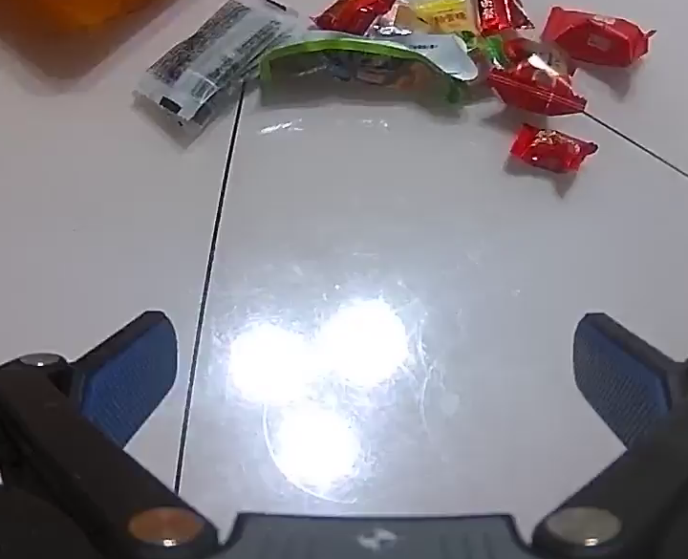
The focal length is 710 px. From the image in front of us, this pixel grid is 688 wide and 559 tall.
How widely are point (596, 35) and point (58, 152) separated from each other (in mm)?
311

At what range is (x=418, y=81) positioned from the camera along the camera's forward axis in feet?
1.24

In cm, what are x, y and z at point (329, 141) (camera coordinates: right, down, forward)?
(-0.8, -7.1, 36.3)

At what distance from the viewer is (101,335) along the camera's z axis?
12.01 inches

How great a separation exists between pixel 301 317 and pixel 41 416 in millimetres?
241

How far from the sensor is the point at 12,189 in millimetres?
328

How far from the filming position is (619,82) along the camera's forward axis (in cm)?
40.6

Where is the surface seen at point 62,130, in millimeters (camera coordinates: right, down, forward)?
(-148, -73, 346)

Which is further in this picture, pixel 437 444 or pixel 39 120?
pixel 39 120

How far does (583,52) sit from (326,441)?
0.27 meters

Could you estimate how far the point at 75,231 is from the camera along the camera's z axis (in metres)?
0.32

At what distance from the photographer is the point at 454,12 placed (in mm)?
396

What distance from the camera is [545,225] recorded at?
356 mm

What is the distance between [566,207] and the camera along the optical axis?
363 millimetres

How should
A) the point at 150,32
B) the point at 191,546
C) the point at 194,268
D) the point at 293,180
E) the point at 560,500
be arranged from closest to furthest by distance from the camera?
the point at 191,546 → the point at 560,500 → the point at 194,268 → the point at 293,180 → the point at 150,32

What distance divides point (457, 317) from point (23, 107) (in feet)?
0.82

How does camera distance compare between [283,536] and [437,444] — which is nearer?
[283,536]

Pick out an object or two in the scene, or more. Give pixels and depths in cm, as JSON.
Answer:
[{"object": "green packet", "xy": [366, 71], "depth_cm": 36.3}, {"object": "round white table", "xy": [490, 271], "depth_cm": 34.1}, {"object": "grey-black packet", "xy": [208, 61], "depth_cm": 34.4}]
